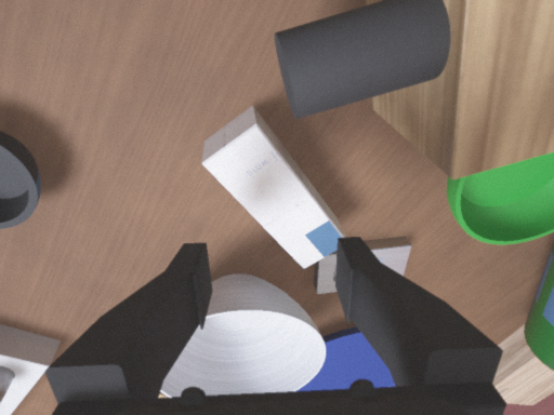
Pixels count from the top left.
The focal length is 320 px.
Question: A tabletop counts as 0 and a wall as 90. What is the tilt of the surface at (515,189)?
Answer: Approx. 0 deg.

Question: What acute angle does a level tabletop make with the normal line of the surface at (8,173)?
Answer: Approx. 90 deg.

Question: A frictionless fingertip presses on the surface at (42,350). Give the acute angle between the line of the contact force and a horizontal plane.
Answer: Approx. 0 deg.

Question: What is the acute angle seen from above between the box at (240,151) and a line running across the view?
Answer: Approx. 56 deg.

